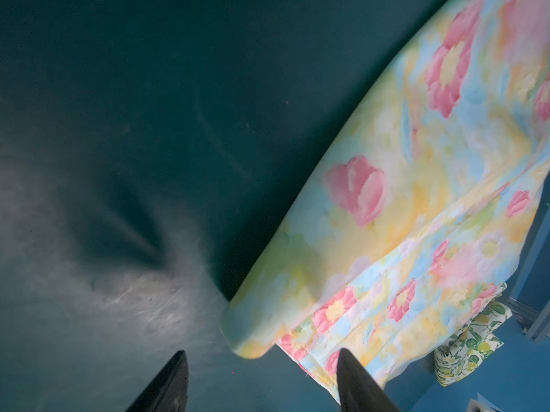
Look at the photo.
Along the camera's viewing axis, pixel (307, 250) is 4.4 inches out.
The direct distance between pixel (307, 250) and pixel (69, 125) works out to 4.0 inches.
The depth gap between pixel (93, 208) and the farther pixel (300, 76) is 1.0 inches.
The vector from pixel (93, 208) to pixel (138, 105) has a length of 1.5 inches.
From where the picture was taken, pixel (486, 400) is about 24.4 inches away.
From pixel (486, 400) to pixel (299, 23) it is 37.6 inches.
